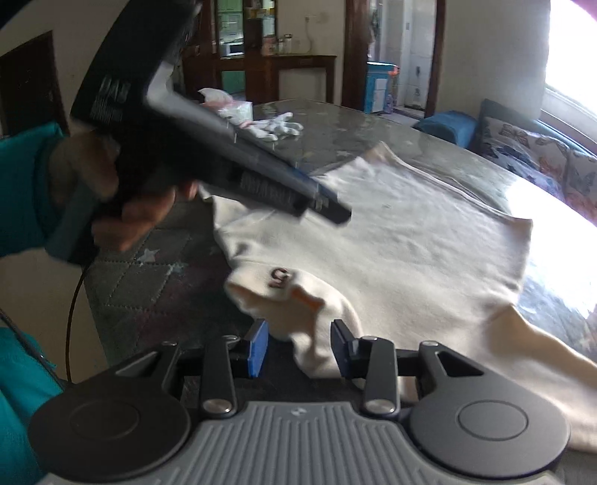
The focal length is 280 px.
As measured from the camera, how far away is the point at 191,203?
0.322m

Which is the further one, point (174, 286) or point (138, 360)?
point (174, 286)

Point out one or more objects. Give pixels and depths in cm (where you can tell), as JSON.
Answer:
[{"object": "cream sweater", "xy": [392, 239], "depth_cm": 27.2}, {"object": "teal sleeve", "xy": [22, 186]}]

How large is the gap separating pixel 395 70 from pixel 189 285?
3.884m

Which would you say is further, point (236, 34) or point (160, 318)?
point (236, 34)

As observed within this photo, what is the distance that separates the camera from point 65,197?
124 millimetres

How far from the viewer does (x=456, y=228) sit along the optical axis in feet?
0.945

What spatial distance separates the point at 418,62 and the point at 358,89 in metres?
2.136

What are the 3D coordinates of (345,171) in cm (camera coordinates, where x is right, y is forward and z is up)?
(6.6, 37.1, 12.1)

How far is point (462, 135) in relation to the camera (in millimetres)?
1118

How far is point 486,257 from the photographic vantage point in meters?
0.252

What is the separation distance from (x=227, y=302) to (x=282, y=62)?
6.863 ft

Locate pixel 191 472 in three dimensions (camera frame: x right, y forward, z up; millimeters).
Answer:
(-19, 35, -38)

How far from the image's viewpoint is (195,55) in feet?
10.845

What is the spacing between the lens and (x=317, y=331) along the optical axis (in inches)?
6.89

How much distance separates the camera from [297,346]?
0.172 metres

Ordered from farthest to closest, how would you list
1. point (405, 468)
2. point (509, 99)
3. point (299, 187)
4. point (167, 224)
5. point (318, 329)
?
point (509, 99) → point (167, 224) → point (318, 329) → point (299, 187) → point (405, 468)

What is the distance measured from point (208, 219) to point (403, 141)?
1.379 ft
